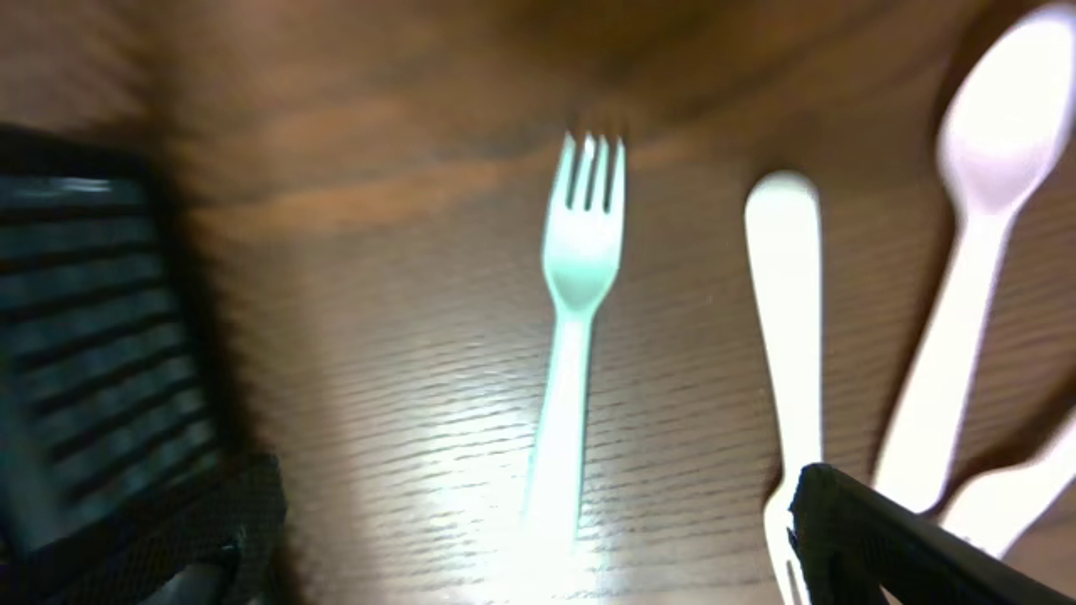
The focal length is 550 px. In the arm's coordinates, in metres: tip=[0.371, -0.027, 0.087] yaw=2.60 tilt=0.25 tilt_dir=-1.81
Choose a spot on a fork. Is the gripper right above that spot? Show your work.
Fork: pixel (579, 288)
Going straight down, the gripper lands at: (556, 341)
Error right in the picture ~ 0.008 m
Error up in the picture ~ 0.020 m
Picture right, in the arm's axes = (cos(yaw), sin(yaw)) = (cos(2.60), sin(2.60)) = (-0.857, 0.516)
Picture up, in the arm's axes = (-sin(yaw), cos(yaw)) = (-0.516, -0.857)
Move = error right * picture right + error up * picture up = 0.008 * (-0.857, 0.516) + 0.020 * (-0.516, -0.857) = (-0.017, -0.013) m
Goal = tip + move = (0.371, -0.027) + (-0.017, -0.013) = (0.354, -0.040) m
Distance to move = sqrt((-0.017)**2 + (-0.013)**2) = 0.021 m
Lined up (within 0.02 m)? 0.021 >= 0.02, so no
